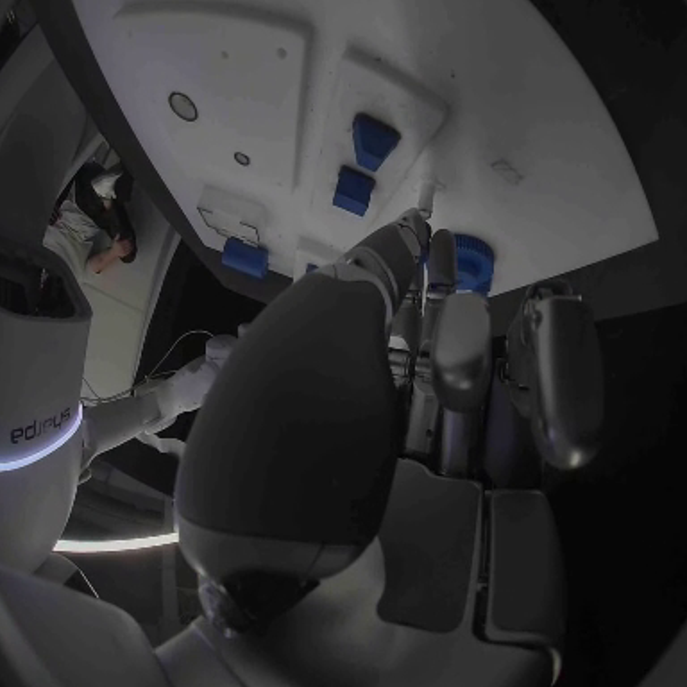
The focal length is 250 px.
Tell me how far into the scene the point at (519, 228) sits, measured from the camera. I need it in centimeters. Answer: 13.4 centimeters
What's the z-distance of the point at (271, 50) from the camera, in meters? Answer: 0.070 meters
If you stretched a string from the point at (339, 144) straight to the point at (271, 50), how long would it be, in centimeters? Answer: 5.6 centimeters
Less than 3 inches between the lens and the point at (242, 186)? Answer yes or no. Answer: no
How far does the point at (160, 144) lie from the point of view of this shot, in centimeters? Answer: 14.3 centimeters
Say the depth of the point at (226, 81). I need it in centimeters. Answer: 8.5 centimeters
